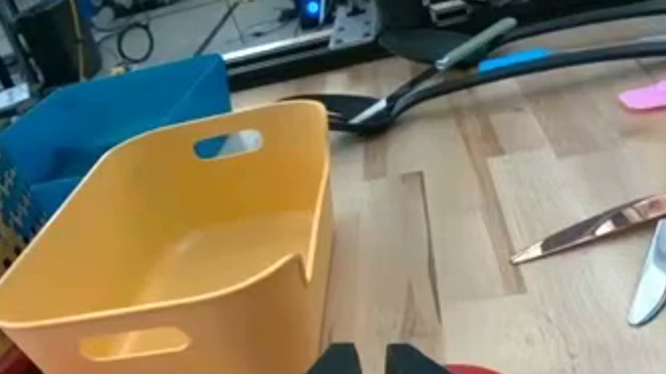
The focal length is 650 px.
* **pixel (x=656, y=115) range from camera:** 45.0 centimeters
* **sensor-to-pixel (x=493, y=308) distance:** 32.9 centimeters
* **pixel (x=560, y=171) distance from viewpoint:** 41.7 centimeters
